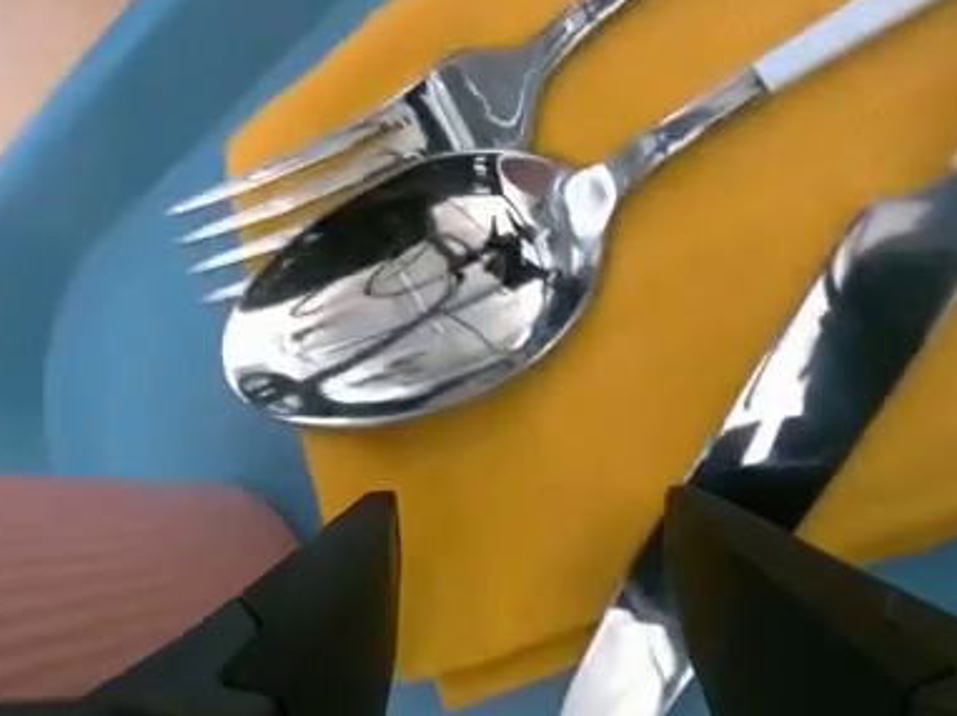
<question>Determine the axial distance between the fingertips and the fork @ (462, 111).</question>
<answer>Around 0.03 m forward.</answer>
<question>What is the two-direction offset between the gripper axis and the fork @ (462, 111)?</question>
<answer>The gripper should go 0.01 m left and 0.05 m up.</answer>
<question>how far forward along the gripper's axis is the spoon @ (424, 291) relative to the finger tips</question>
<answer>Still 0.02 m.</answer>
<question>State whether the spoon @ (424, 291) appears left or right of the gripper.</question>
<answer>From what I can see, left.</answer>
